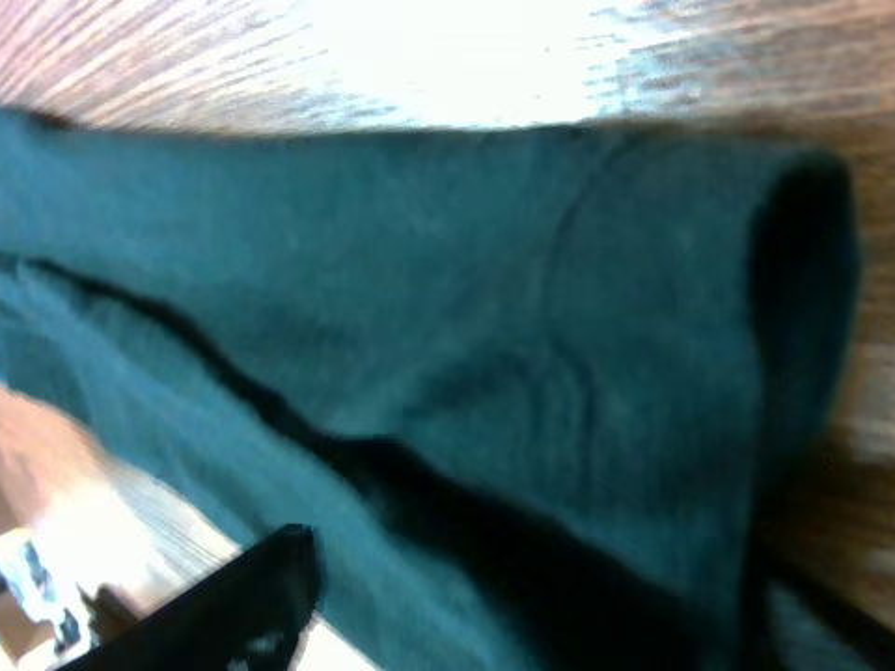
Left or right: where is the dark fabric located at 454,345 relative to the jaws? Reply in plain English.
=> To center on the dark fabric located at 454,345, the arm must translate left.
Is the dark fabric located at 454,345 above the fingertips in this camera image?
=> Yes.
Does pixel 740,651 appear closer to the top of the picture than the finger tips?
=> No.
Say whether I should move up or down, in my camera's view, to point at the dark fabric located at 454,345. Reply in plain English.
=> The gripper, to aim squarely at the dark fabric located at 454,345, must move in the image up.
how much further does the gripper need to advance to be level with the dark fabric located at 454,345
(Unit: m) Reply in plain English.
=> Counting only the direction the gripper points, the dark fabric located at 454,345 is ahead of the jaw tips by 0.020 m.
